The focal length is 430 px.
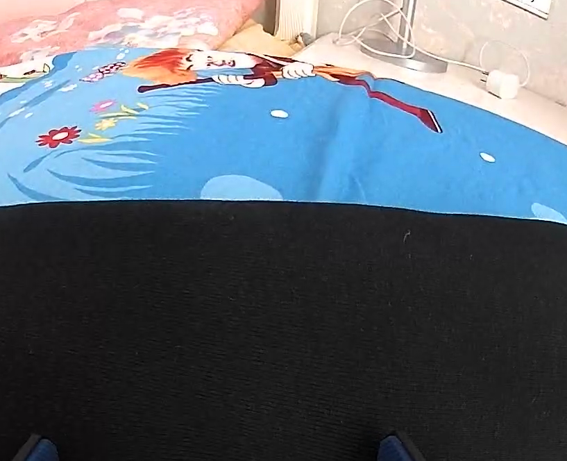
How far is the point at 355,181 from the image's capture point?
0.780 ft

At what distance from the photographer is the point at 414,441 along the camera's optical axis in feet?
0.334

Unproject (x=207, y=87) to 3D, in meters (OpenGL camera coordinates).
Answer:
(-0.059, 0.123, -0.344)

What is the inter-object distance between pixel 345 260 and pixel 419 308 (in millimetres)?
31

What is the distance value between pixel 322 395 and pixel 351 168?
0.163m

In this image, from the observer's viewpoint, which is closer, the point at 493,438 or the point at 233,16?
the point at 493,438

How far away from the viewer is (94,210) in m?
0.167

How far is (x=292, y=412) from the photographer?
0.105 metres

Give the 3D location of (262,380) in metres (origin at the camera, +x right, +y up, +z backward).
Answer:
(-0.005, -0.041, -0.113)

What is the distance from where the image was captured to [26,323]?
0.120 metres

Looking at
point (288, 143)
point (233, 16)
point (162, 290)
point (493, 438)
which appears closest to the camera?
point (493, 438)

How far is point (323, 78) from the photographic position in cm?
38.0

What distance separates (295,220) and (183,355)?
0.072m

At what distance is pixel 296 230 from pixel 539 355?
102 millimetres

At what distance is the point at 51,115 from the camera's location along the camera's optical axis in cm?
30.7

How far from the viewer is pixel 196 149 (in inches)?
9.90

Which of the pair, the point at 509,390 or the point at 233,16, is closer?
the point at 509,390

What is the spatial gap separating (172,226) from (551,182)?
0.289 meters

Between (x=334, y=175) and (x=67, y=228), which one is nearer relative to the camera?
(x=67, y=228)

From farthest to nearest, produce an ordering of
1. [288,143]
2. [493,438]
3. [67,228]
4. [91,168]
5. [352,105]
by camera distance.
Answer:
[352,105], [288,143], [91,168], [67,228], [493,438]

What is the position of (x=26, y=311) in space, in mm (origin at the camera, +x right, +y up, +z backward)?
(-86, -24, -124)

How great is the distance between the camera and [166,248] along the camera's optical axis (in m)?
0.150

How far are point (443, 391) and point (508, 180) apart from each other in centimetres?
21.3
